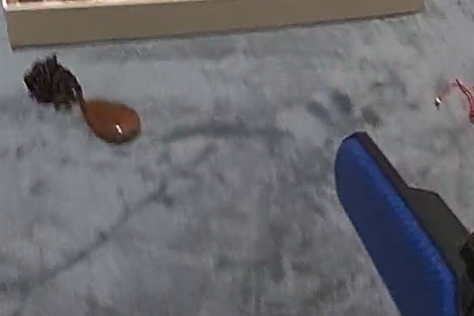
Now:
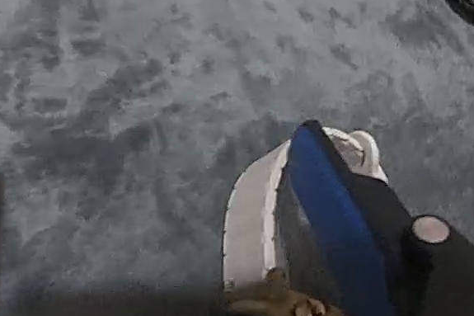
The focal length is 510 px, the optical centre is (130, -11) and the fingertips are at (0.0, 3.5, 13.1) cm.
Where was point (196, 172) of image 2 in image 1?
out of view
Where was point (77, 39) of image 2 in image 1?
[294, 261]
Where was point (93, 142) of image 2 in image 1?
out of view
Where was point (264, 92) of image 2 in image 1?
[404, 300]
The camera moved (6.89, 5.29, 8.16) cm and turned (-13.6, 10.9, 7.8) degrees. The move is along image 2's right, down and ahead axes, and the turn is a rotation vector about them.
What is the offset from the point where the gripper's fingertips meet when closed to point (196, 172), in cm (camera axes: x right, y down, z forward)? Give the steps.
Same point in image 1: out of view, so can't triangulate
Estimated depth ~ 14.6 cm
Right of the camera ~ 2.0 cm
Down from the camera ~ 5.5 cm
Offset = (right, down, depth) - fingertips = (2.0, 5.5, 14.6) - (0.0, 3.5, 13.1) = (2.0, 2.0, 1.5) cm
Is that point where the fingertips would close? no
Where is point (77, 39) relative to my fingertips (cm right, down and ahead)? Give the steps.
Same point in image 1: (294, 261)
Lens distortion: too large to triangulate
Estimated depth ~ 17.3 cm
Right of the camera = (x - centre x) * depth / focal length = (77 - 130) * 17.3 / 510 = -1.8 cm
Down from the camera = (y - centre y) * depth / focal length = (39 - (-11)) * 17.3 / 510 = 1.7 cm
Offset = (right, down, depth) - fingertips = (-1.8, 1.7, 17.3) - (0.0, 3.5, 13.1) = (-1.8, -1.8, 4.2) cm
Is that point where the fingertips would close? no
